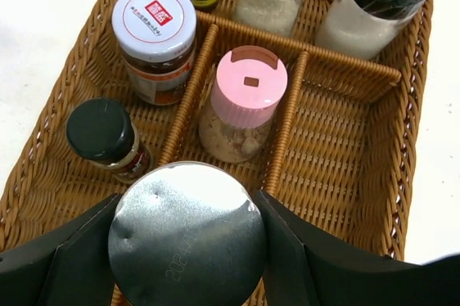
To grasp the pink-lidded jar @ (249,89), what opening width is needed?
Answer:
Around 1.7 inches
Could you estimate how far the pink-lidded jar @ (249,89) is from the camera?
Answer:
Around 8.1 inches
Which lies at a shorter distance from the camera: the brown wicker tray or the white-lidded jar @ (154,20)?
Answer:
The white-lidded jar
